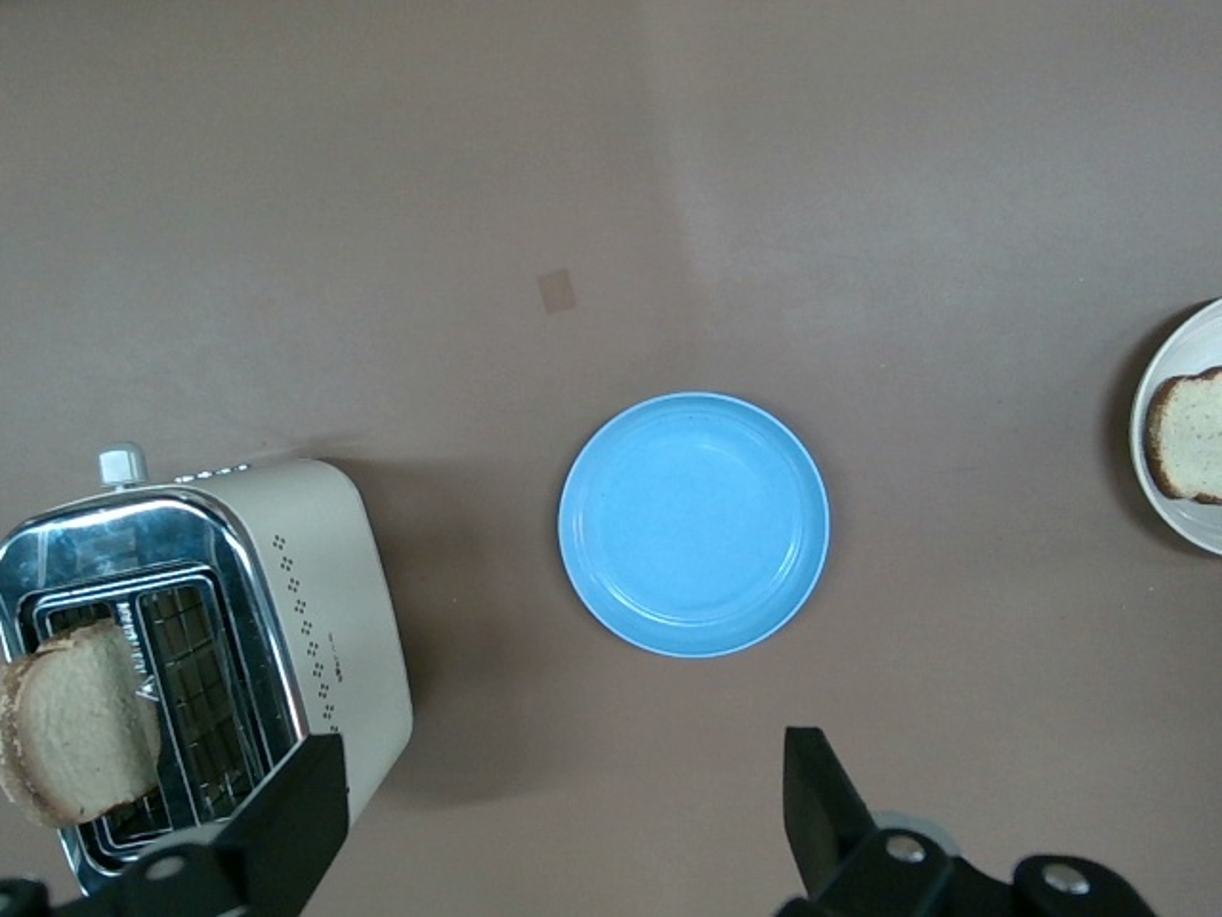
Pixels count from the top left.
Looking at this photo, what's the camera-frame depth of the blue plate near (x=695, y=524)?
55.9 centimeters
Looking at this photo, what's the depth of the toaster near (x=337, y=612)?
47.5 centimeters
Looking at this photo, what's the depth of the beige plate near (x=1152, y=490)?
53.8 centimeters
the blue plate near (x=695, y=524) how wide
19.9 centimeters
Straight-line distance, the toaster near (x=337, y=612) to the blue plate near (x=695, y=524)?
25.9 centimeters
